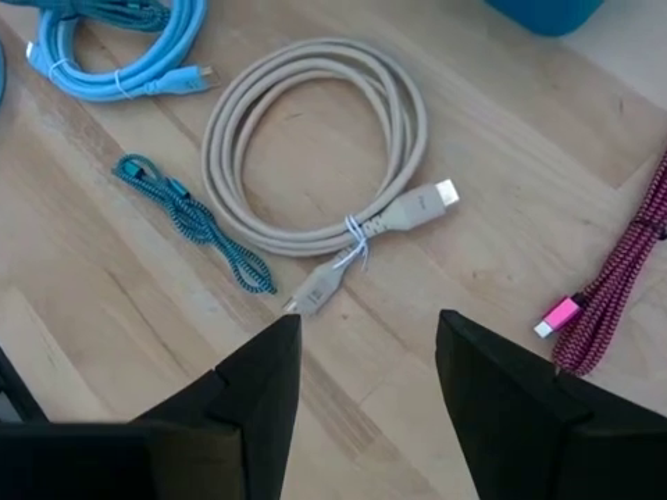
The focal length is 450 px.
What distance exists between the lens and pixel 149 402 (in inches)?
12.16

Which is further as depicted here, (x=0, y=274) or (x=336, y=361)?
(x=0, y=274)

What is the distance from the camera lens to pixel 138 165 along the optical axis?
320 millimetres

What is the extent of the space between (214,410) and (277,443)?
0.022 metres

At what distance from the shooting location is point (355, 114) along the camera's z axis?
292 millimetres

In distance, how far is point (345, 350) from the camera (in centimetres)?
27.6

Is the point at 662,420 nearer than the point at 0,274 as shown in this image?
Yes

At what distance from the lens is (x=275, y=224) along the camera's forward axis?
0.978ft

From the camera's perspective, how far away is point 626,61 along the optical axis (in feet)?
0.830

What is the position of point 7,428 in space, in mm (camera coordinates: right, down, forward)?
(-26, 14, 35)

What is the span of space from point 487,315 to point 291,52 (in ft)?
0.697

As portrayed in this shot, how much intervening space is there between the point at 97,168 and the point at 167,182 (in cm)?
7.3

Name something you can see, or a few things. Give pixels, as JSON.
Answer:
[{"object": "beige cable", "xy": [321, 153]}]

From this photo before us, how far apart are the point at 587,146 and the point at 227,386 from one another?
255 millimetres

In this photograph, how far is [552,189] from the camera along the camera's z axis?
0.839 feet

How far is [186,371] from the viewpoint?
30.3 cm

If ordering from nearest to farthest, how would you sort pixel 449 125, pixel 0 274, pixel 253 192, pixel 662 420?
pixel 662 420 → pixel 449 125 → pixel 253 192 → pixel 0 274

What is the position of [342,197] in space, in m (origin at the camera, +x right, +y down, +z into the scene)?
(0.006, -0.033, 0.288)
